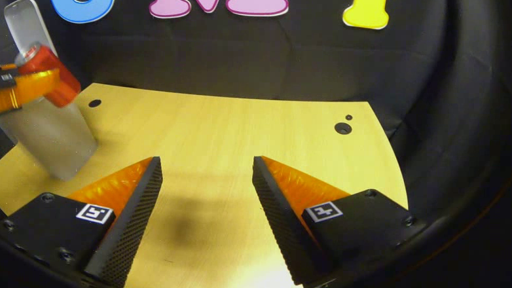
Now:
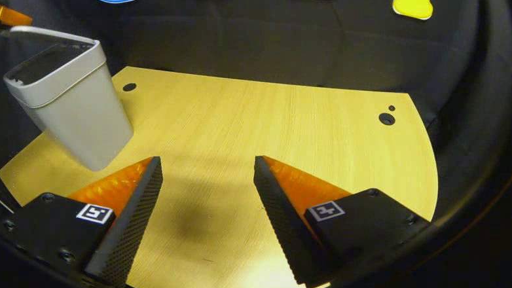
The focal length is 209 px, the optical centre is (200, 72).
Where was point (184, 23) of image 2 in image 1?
[142, 43]
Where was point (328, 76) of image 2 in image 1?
[282, 89]
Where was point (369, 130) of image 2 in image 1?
[324, 140]
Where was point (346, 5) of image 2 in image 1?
[294, 21]
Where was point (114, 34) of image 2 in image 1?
[80, 53]
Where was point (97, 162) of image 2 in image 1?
[68, 173]
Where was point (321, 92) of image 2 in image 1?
[276, 104]
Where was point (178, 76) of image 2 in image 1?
[140, 92]
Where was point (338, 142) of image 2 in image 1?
[291, 151]
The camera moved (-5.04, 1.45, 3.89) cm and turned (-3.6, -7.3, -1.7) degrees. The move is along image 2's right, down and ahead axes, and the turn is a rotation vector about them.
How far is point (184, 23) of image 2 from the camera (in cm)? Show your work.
Same point in image 1: (142, 43)
Lens distortion: too large to triangulate
Estimated depth: about 60.3 cm
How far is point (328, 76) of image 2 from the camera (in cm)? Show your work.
Same point in image 1: (282, 89)
Lens distortion: too large to triangulate
Estimated depth: about 54.3 cm
